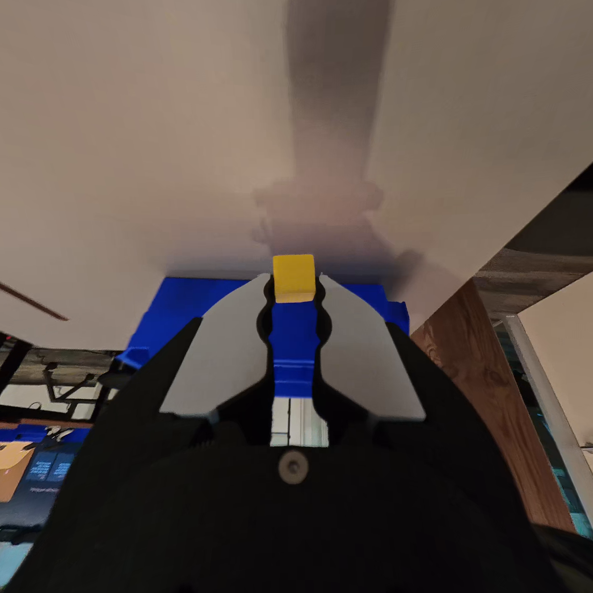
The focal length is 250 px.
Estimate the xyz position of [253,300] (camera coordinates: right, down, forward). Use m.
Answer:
(-0.018, 0.002, 0.103)

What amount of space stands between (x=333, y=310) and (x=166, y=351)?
61mm

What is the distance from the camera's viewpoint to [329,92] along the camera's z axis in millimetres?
139

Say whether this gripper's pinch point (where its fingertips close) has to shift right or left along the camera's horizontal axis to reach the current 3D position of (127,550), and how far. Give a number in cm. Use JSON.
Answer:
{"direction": "left", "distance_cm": 2.6}

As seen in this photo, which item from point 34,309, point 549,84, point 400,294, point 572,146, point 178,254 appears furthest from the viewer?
point 34,309

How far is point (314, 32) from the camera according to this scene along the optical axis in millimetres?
119

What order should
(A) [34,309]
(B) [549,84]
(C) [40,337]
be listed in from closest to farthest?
(B) [549,84], (A) [34,309], (C) [40,337]

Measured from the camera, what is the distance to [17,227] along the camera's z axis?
0.768ft

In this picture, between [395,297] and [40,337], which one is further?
[40,337]

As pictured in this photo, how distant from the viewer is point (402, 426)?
61 mm

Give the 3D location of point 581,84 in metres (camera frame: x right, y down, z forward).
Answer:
(0.153, -0.113, 0.133)

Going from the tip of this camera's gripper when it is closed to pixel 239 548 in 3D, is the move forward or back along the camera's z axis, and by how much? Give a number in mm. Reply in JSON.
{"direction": "back", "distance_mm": 104}

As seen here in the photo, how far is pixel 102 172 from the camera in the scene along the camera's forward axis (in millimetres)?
184

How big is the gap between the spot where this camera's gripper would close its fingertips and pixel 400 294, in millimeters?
224

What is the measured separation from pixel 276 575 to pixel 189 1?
19.4 centimetres

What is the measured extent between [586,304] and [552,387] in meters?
0.59

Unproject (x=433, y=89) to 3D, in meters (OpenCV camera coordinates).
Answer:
(0.075, -0.113, 0.137)

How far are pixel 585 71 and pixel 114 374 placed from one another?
2547 mm

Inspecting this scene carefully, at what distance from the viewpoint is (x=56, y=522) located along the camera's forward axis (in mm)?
45

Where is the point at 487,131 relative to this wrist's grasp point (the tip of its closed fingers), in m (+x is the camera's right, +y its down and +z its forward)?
(0.119, -0.092, 0.010)

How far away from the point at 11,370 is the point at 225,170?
2593 millimetres

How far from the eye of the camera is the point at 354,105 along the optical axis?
0.14 m

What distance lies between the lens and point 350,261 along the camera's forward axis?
0.27 metres

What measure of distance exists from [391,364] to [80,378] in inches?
228.05

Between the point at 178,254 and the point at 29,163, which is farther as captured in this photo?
the point at 178,254

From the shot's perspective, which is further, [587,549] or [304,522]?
[587,549]

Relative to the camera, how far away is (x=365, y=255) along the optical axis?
0.26m
